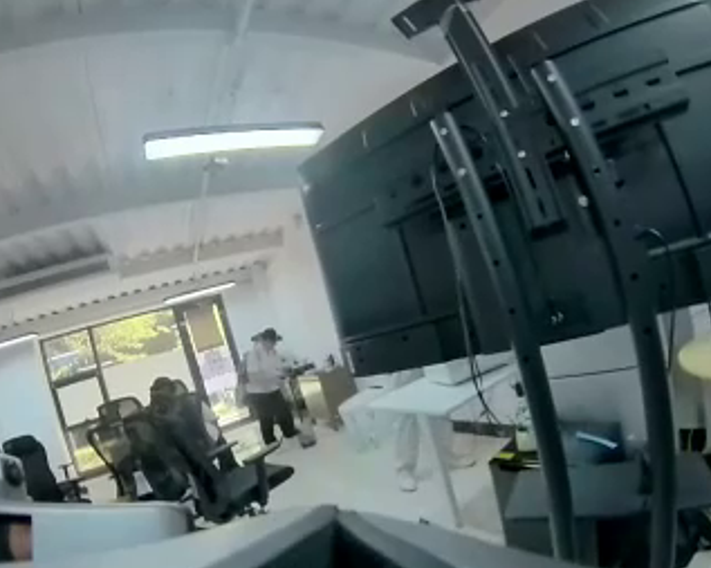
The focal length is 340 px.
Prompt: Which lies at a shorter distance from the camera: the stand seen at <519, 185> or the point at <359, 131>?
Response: stand seen at <519, 185>

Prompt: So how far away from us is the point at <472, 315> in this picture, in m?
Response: 0.742

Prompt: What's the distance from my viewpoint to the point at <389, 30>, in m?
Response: 2.102

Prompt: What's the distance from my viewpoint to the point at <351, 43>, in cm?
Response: 192.1

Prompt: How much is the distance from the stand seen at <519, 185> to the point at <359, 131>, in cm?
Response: 50.9

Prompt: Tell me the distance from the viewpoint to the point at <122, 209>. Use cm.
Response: 259.4

